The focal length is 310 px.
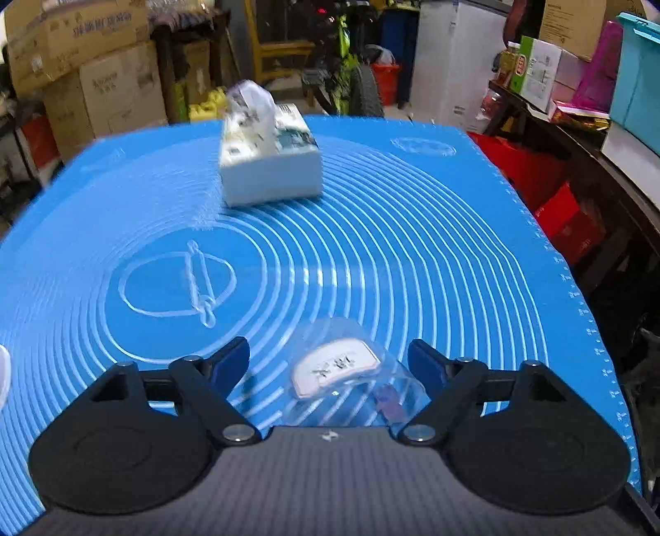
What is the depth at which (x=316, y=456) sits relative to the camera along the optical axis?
0.174ft

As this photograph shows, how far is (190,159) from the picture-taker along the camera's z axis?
339mm

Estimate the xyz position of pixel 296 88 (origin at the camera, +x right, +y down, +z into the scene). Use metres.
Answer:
(-0.252, -1.295, 1.917)

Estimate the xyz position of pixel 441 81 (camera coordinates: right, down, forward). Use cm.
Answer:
(48.4, -83.8, 111.8)

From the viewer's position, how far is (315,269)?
0.724 feet

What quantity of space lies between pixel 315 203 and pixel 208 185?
0.119 meters

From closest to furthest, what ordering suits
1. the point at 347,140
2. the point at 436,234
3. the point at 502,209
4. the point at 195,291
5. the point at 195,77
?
the point at 195,291 < the point at 436,234 < the point at 502,209 < the point at 347,140 < the point at 195,77

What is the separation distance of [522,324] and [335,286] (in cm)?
14.0

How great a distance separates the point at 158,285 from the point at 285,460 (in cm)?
19.8

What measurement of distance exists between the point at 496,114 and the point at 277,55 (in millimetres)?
1377

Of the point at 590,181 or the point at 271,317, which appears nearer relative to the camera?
the point at 271,317

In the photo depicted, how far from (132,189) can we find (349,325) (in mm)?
298

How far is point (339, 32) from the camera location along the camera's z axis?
99.0 centimetres

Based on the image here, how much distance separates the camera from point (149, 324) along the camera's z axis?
0.182 m

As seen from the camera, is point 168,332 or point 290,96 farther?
point 290,96

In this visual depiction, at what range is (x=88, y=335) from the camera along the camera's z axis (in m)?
0.170

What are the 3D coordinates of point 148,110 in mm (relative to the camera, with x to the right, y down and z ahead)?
(-661, -578, 859)

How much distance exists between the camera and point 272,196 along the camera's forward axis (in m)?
0.268

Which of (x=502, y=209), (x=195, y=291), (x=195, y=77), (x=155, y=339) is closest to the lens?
(x=155, y=339)

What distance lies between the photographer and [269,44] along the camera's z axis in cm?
153.2

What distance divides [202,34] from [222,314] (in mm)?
1586

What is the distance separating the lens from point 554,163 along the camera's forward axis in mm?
717

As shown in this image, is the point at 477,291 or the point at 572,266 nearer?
the point at 477,291
